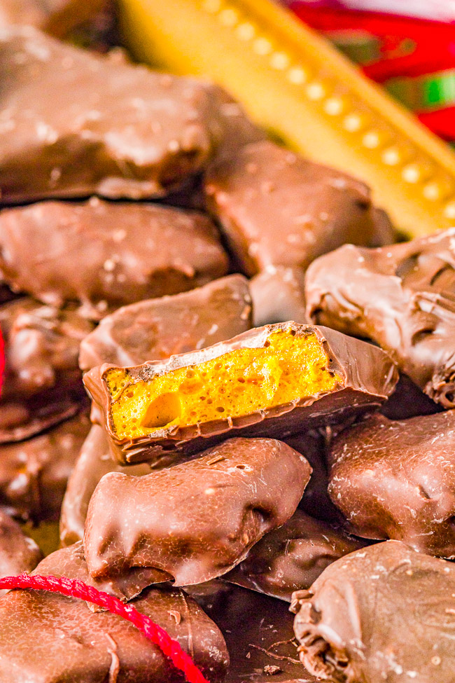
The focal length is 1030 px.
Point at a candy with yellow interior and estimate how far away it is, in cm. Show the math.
Position in the image: (239, 391)
Edge pixels: (103, 417), (393, 364)
Apparent size = sqrt((393 - 103)^2 + (417 - 364)^2) = 295 px
True size ≈ 4.6 cm
Distance from the camera = focal length * true size / apparent size = 1030 * 4.6 / 295 = 16.1 cm
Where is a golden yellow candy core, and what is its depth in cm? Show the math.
Position in the image: (222, 387)
Edge pixels: (110, 412), (327, 361)
Apparent size = sqrt((327 - 110)^2 + (412 - 361)^2) = 223 px
True size ≈ 3.5 cm
Distance from the camera = focal length * true size / apparent size = 1030 * 3.5 / 223 = 16.2 cm
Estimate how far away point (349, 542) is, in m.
0.16
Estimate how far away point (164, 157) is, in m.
0.21
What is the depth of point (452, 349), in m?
0.17
